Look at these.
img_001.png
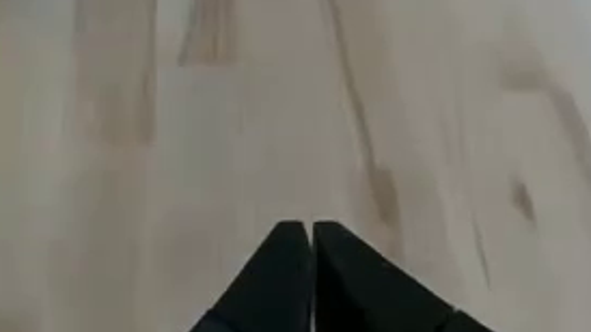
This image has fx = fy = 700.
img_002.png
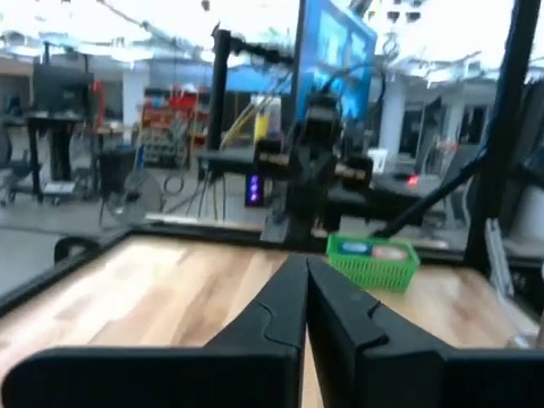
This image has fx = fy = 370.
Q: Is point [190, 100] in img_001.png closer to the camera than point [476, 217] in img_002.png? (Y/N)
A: Y
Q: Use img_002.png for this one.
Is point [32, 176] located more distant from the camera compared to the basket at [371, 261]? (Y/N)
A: Y
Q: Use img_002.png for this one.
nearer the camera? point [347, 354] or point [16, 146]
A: point [347, 354]
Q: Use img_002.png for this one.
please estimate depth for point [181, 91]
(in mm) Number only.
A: 3767
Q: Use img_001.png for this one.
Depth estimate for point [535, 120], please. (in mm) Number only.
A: 371
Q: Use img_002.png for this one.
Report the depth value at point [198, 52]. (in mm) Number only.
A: 3682
